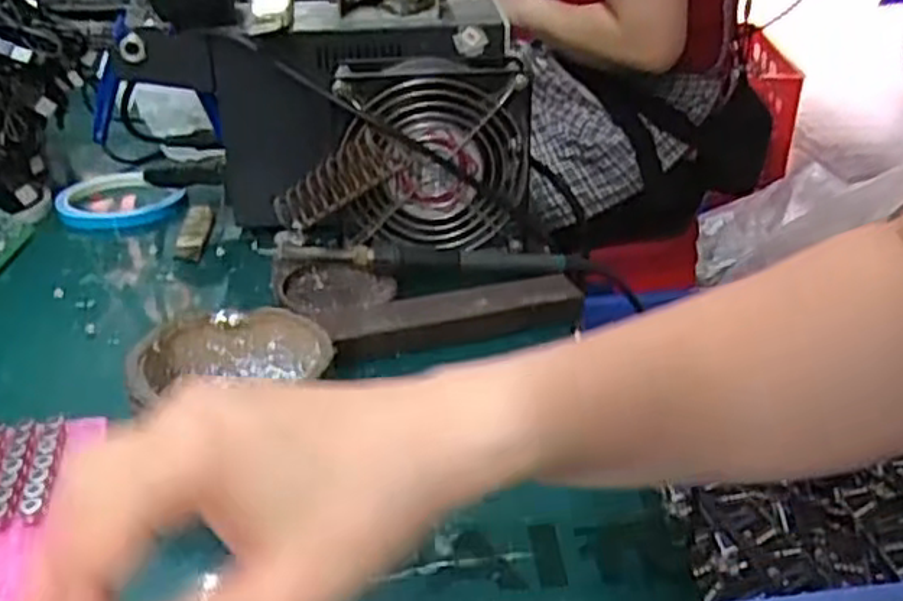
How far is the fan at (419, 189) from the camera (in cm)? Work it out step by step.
Endpoints: (334, 88), (527, 88)
Real size ≈ 12.0 cm
Size in the image = 527 - 334 = 193 px
Focal length ≈ 890 px
Depth = focal length × real size / size in the image = 890 × 12.0 / 193 = 55.3 cm
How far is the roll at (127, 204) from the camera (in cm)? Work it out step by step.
Endpoints: (54, 209), (186, 193)
Real size ≈ 9.8 cm
Size in the image = √((186 - 54)² + (209 - 193)²) = 133 px
Depth = focal length × real size / size in the image = 890 × 9.8 / 133 = 65.6 cm
